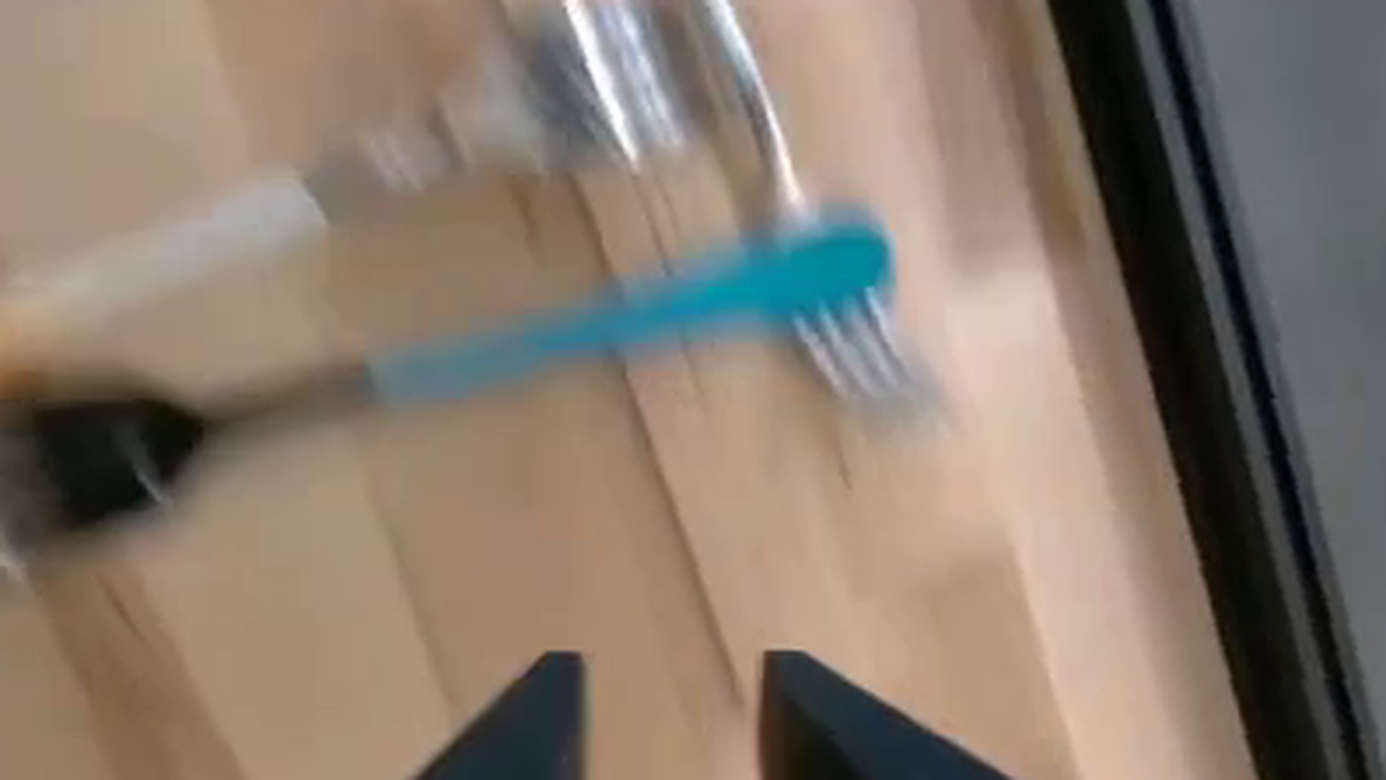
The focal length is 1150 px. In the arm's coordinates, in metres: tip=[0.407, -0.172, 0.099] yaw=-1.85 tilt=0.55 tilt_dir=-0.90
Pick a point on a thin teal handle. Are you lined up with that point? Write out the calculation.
Thin teal handle: at (747, 292)
Going straight down, the gripper lands at: (459, 657)
Gap right in the image ≈ 0.055 m
Gap up in the image ≈ 0.071 m
Image right, in the arm's axes = (cos(yaw), sin(yaw)) = (cos(-1.85), sin(-1.85)) = (-0.276, -0.961)
Image up, in the arm's axes = (-sin(yaw), cos(yaw)) = (0.961, -0.276)
Move = gap right × image right + gap up × image up = 0.055 × (-0.276, -0.961) + 0.071 × (0.961, -0.276) = (0.053, -0.072) m
New position = tip + move = (0.407, -0.172) + (0.053, -0.072) = (0.460, -0.244) m
Length of the move = √(0.053² + (-0.072)²) = 0.089 m
Lined up (within 0.02 m)? 0.089 ≥ 0.02, so no
